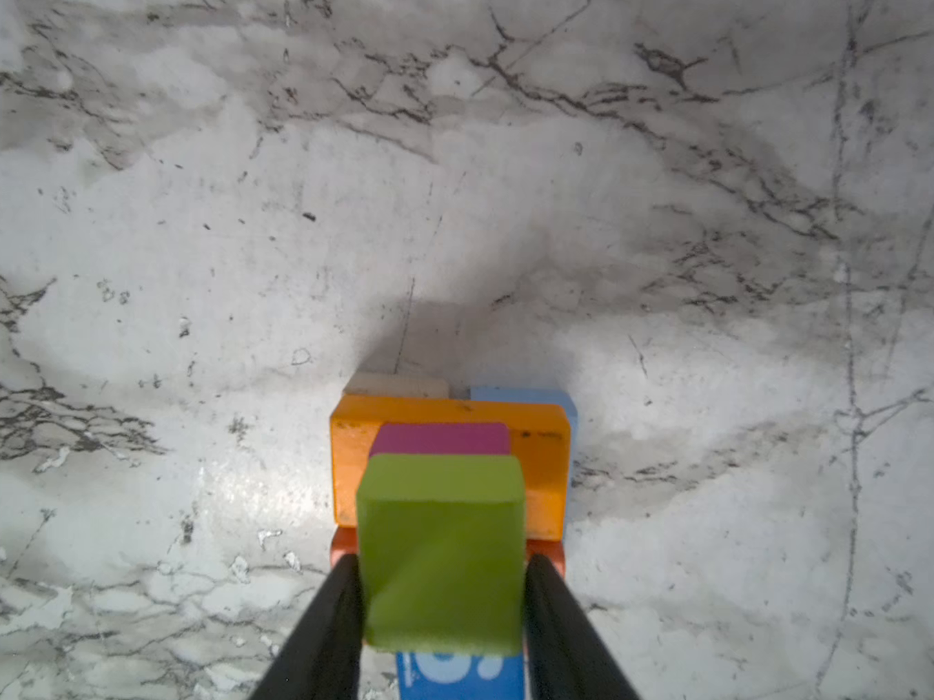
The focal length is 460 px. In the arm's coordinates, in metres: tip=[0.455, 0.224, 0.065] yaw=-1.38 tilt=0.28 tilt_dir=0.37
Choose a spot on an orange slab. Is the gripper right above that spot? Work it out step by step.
Orange slab: at (536, 422)
Where the gripper would land: (441, 584)
Gap right in the image ~ 0.022 m
Gap up in the image ~ 0.023 m
Image right, in the arm's axes = (cos(yaw), sin(yaw)) = (cos(-1.38), sin(-1.38)) = (0.190, -0.982)
Image up, in the arm's axes = (-sin(yaw), cos(yaw)) = (0.982, 0.190)
Move = gap right * image right + gap up * image up = 0.022 * (0.190, -0.982) + 0.023 * (0.982, 0.190) = (0.027, -0.017) m
Target = tip + move = (0.455, 0.224) + (0.027, -0.017) = (0.482, 0.207) m
Length of the move = sqrt(0.027**2 + (-0.017)**2) = 0.032 m
Lined up (within 0.02 m)? 0.032 >= 0.02, so no
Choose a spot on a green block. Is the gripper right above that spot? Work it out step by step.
Green block: at (440, 508)
Where the gripper would land: (441, 584)
Gap right in the image ~ 0.000 m
Gap up in the image ~ 0.022 m
Image right, in the arm's axes = (cos(yaw), sin(yaw)) = (cos(-1.38), sin(-1.38)) = (0.190, -0.982)
Image up, in the arm's axes = (-sin(yaw), cos(yaw)) = (0.982, 0.190)
Move = gap right * image right + gap up * image up = 0.000 * (0.190, -0.982) + 0.022 * (0.982, 0.190) = (0.022, 0.004) m
Target = tip + move = (0.455, 0.224) + (0.022, 0.004) = (0.477, 0.228) m
Length of the move = sqrt(0.022**2 + 0.004**2) = 0.022 m
Lined up (within 0.02 m)? 0.022 >= 0.02, so no
